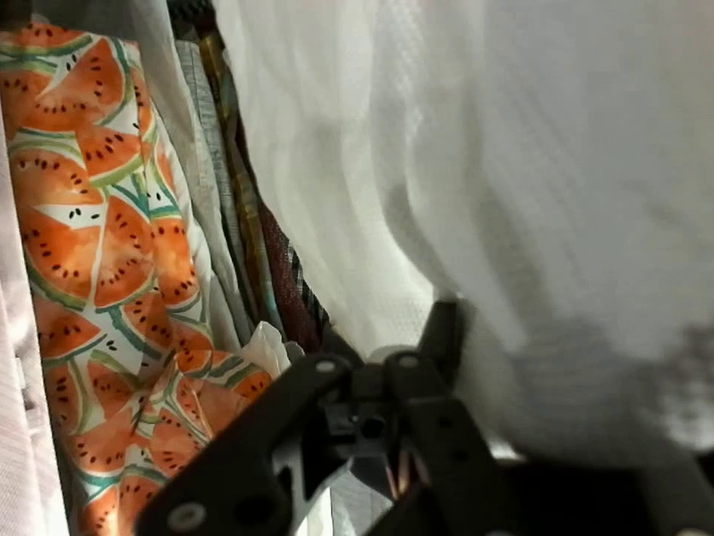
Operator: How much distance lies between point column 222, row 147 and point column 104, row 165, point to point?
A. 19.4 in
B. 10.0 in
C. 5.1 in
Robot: C
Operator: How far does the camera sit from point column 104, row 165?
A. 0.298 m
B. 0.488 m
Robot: B
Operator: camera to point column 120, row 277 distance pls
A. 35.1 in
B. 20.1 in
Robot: B
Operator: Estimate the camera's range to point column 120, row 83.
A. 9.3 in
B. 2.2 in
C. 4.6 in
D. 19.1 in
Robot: D
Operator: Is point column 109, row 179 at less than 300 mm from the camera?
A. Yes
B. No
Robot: B
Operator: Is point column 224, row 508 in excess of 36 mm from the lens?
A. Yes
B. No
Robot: A
